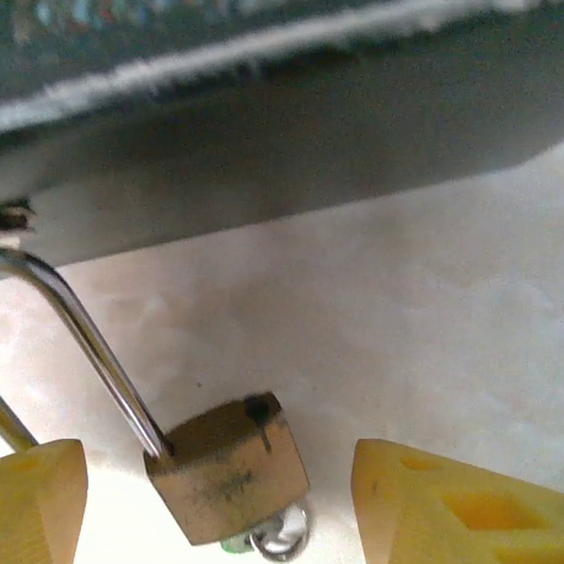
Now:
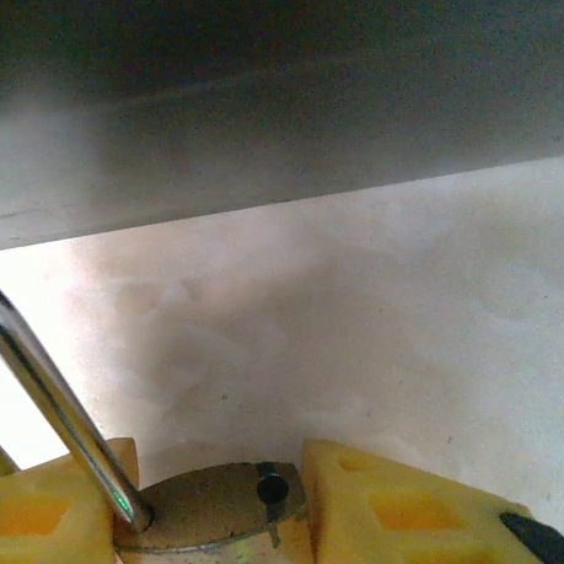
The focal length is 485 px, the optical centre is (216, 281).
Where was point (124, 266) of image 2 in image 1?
[113, 284]
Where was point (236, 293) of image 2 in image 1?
[204, 301]
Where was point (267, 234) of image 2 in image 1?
[225, 253]
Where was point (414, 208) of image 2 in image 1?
[337, 227]
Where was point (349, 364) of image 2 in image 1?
[296, 351]
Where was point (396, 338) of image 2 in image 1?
[330, 328]
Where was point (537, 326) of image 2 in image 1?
[436, 312]
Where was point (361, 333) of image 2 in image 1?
[304, 326]
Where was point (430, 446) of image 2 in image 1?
[363, 413]
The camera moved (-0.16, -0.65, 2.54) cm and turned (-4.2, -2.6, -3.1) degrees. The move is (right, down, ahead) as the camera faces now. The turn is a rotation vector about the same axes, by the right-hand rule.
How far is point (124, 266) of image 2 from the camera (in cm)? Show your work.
Same point in image 1: (113, 284)
Lens distortion: small
Corrected for the turn = (113, 284) rotated by (4.2, 2.6, 3.1) degrees = (137, 244)
Shift in y = 244 - 266 = -22 px
Pixels from centre = 244 - 281 = -37 px
Depth = (focal length × move down - pixels from centre × move ahead) / shift = (485 × (-0.65) - (-37) × 2.54) / (-22) = (-315.25 - (-93.98)) / (-22) = -221.27 / (-22) = 10.1 cm
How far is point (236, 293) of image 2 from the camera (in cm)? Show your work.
Same point in image 1: (204, 301)
Lens distortion: small
Corrected for the turn = (204, 301) rotated by (4.2, 2.6, 3.1) degrees = (226, 265)
Shift in y = 265 - 293 = -28 px
Pixels from centre = 265 - 281 = -16 px
Depth = (focal length × move down - pixels from centre × move ahead) / shift = (485 × (-0.65) - (-16) × 2.54) / (-28) = (-315.25 - (-40.64)) / (-28) = -274.61 / (-28) = 9.8 cm
